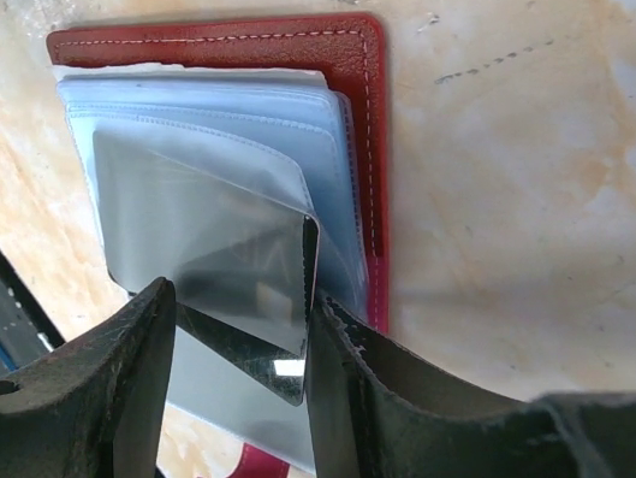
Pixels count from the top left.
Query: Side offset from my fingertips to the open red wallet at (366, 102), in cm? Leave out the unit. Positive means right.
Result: 2.9
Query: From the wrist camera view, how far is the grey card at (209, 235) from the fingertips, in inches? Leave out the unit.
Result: 0.8
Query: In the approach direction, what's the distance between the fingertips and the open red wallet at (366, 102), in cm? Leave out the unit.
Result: 1.1
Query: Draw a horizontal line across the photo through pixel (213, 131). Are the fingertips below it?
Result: yes
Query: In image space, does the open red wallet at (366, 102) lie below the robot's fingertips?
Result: no
